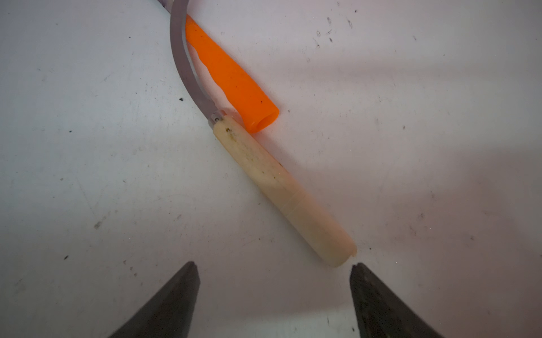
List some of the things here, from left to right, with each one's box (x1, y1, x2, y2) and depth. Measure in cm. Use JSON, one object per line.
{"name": "sickle with wooden handle", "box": [159, 0, 357, 266], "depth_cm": 12.5}
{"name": "orange plastic handle tool", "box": [186, 15, 279, 133], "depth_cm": 15.1}

